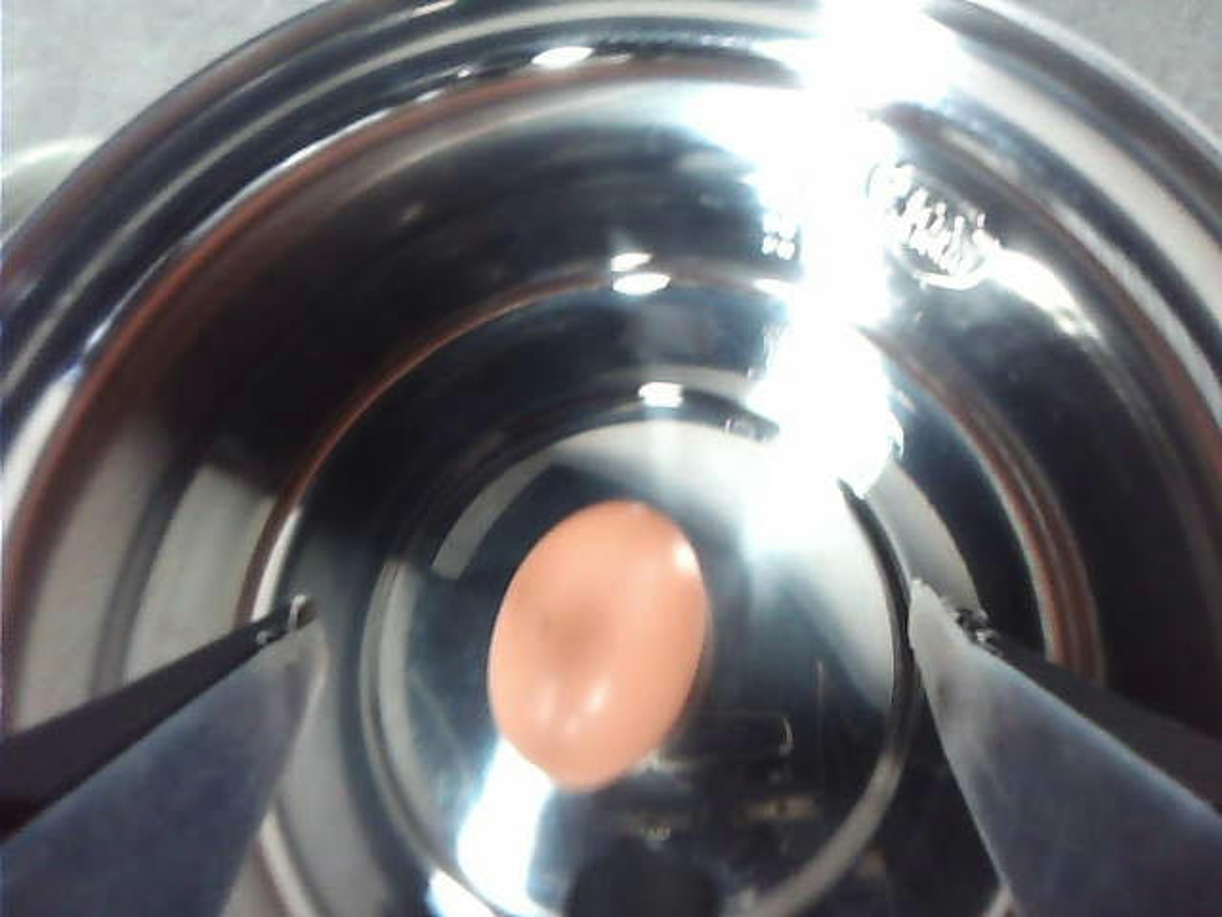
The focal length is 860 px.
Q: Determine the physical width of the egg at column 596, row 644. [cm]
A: 4.3 centimeters
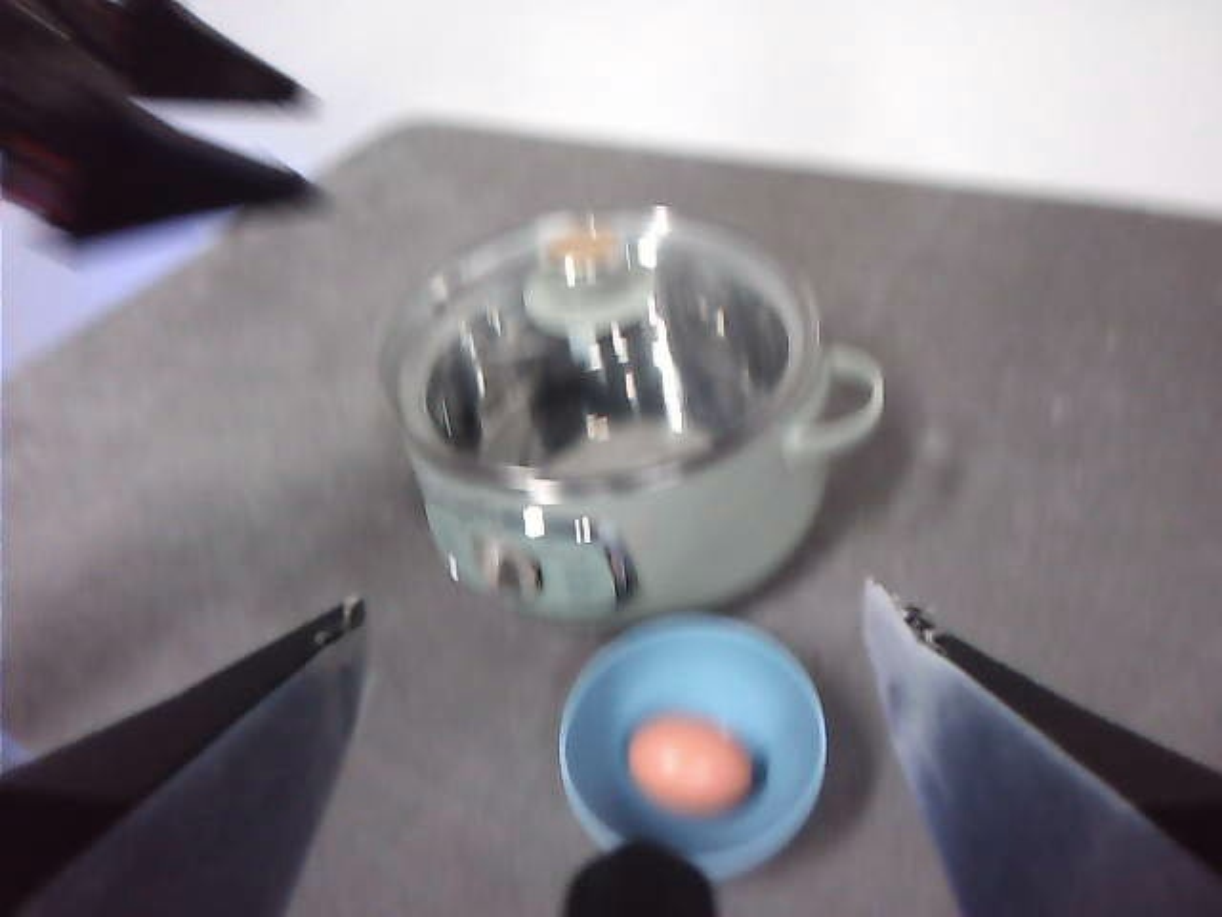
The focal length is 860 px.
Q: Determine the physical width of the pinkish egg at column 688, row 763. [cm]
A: 5.9 centimeters
